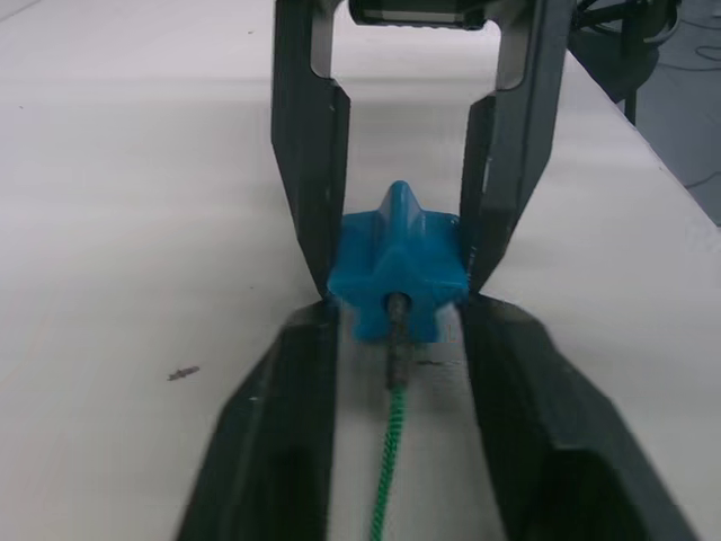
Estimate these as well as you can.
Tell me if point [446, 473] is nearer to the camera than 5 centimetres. No
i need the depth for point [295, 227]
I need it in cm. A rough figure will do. Approximately 10 centimetres
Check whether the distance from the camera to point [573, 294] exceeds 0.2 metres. No
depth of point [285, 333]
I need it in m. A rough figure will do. Approximately 0.08 metres
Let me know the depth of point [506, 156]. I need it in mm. Approximately 87 millimetres
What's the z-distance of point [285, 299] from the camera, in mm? Approximately 122 millimetres
